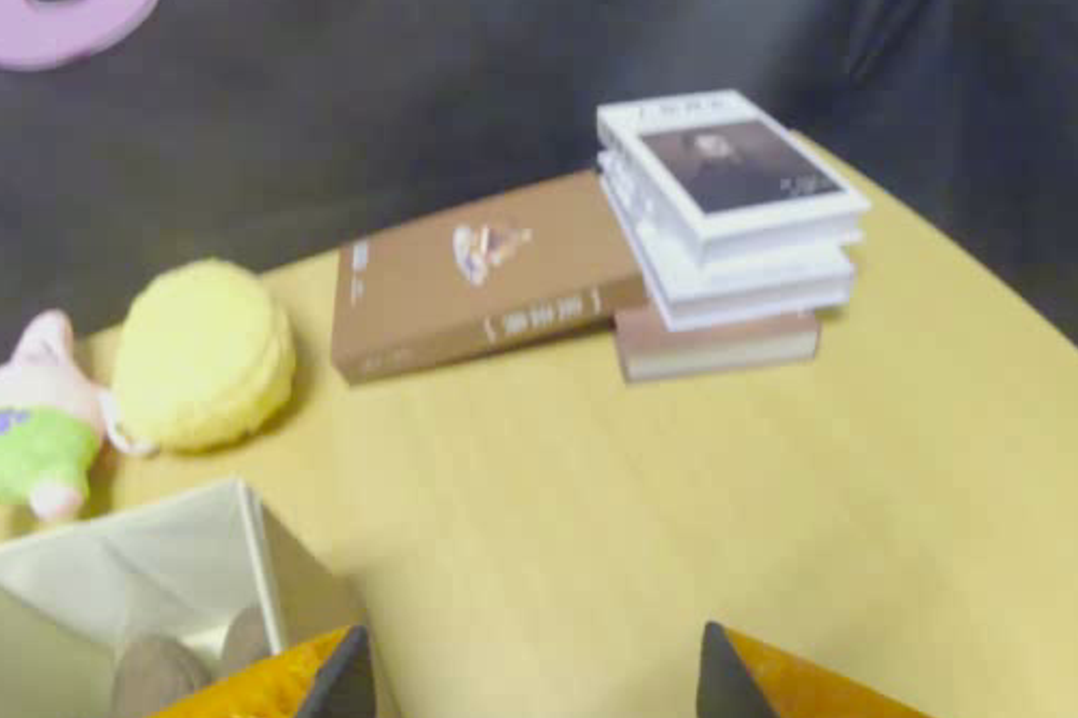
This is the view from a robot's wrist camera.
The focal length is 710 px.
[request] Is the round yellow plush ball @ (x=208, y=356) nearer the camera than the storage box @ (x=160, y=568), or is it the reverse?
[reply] The storage box
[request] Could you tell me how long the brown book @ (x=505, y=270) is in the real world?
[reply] About 26.1 centimeters
